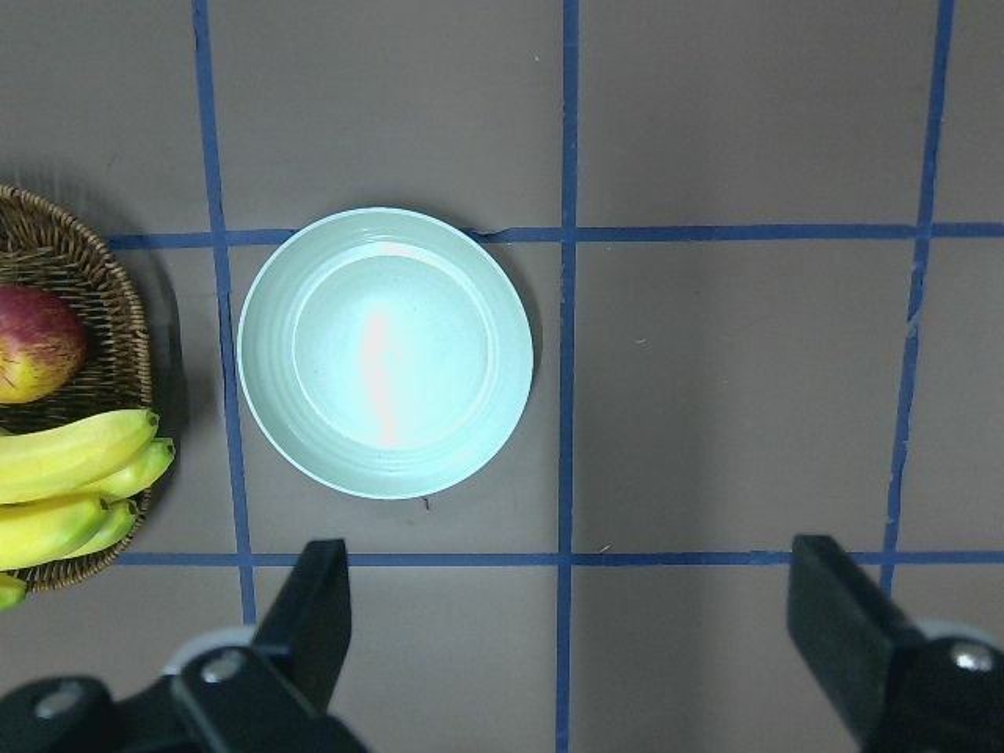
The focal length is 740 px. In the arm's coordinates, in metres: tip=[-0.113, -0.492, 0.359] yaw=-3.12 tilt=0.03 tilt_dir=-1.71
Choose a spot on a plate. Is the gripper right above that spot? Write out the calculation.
Plate: at (385, 345)
Where the gripper would land: (540, 340)
Offset right in the image ≈ -0.107 m
Offset up in the image ≈ -0.002 m
Image right, in the arm's axes = (cos(yaw), sin(yaw)) = (cos(-3.12), sin(-3.12)) = (-1.000, -0.022)
Image up, in the arm's axes = (-sin(yaw), cos(yaw)) = (0.022, -1.000)
Move = offset right × image right + offset up × image up = -0.107 × (-1.000, -0.022) + (-0.002) × (0.022, -1.000) = (0.107, 0.004) m
New position = tip + move = (-0.113, -0.492) + (0.107, 0.004) = (-0.006, -0.488) m
Distance to move = √(0.107² + 0.004²) = 0.107 m
Lined up (within 0.02 m)? 0.107 ≥ 0.02, so no
